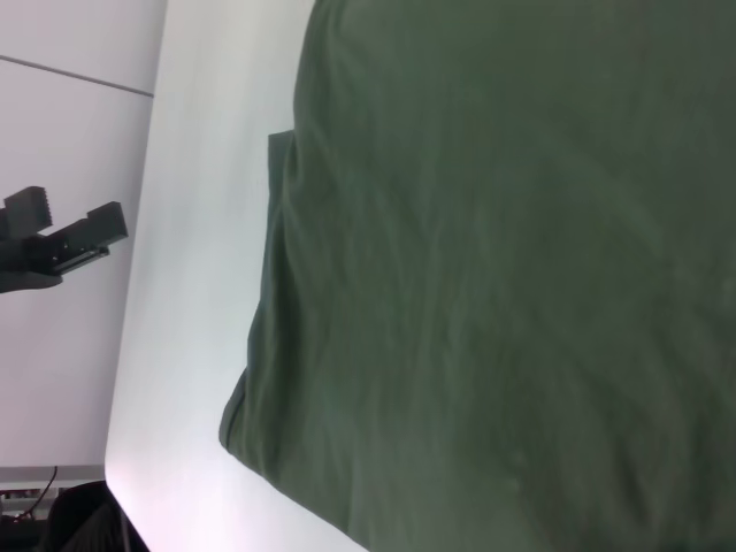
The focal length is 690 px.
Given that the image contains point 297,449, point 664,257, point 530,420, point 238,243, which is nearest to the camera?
point 664,257

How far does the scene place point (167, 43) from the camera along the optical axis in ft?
2.34

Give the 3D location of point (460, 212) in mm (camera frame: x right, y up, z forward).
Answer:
(35, 27, 279)

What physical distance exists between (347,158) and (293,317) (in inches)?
3.61

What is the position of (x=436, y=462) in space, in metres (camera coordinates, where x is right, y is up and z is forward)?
(0.024, -0.072, 0.273)

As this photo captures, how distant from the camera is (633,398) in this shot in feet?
0.67

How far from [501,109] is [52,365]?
638 millimetres

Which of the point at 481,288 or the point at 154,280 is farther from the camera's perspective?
the point at 154,280

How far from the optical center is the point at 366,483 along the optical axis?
0.31 meters

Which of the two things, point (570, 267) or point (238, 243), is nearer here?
point (570, 267)

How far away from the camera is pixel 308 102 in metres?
0.38

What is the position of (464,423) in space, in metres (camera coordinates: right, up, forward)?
(0.034, -0.055, 0.263)

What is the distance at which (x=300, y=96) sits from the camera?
15.17 inches

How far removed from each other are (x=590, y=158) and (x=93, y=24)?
646 millimetres

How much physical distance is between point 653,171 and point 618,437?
0.08 metres

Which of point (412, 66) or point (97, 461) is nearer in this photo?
point (412, 66)

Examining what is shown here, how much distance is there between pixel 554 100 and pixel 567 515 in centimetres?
13.7

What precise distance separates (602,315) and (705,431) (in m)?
0.05

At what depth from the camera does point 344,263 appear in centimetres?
34.2

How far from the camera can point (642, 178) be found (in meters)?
0.21

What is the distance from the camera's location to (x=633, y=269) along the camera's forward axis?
0.686 feet

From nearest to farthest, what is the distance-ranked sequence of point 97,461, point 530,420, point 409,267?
1. point 530,420
2. point 409,267
3. point 97,461

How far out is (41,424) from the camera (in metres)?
0.75
